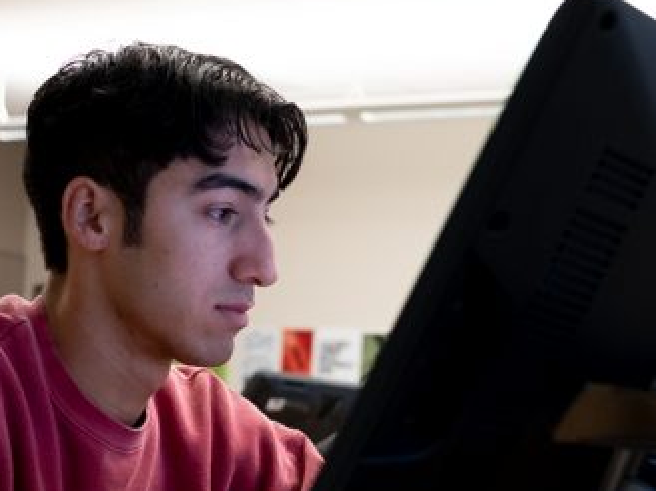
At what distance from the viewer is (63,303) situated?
4.55 feet

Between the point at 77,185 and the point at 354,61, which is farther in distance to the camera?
the point at 354,61

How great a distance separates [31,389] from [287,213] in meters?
8.77

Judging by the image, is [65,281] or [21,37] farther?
[21,37]

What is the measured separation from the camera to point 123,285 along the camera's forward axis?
4.42 ft

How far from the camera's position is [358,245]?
9.69 metres

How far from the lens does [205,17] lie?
7.44 metres

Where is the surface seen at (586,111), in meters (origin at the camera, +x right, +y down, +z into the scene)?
(0.12, -0.06, 0.81)

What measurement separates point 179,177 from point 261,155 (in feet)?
0.23

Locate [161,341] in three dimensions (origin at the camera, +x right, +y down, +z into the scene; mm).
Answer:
(-134, 78, 1330)

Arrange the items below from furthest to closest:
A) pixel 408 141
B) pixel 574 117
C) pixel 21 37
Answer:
pixel 408 141 > pixel 21 37 > pixel 574 117

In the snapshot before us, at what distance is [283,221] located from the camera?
10.1m

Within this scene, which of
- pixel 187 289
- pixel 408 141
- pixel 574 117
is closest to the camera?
pixel 574 117

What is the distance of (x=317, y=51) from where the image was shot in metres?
7.93

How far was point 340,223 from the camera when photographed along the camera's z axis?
9.82 metres

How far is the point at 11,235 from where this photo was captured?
11.1m

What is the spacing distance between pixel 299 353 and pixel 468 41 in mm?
2792

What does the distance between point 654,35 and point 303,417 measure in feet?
7.36

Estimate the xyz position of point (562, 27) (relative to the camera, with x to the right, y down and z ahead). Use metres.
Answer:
(0.11, -0.10, 0.80)

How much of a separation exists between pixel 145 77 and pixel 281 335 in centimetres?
857

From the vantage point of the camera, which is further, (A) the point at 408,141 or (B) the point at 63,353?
(A) the point at 408,141

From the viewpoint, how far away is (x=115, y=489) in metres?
1.34

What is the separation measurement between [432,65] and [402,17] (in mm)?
975
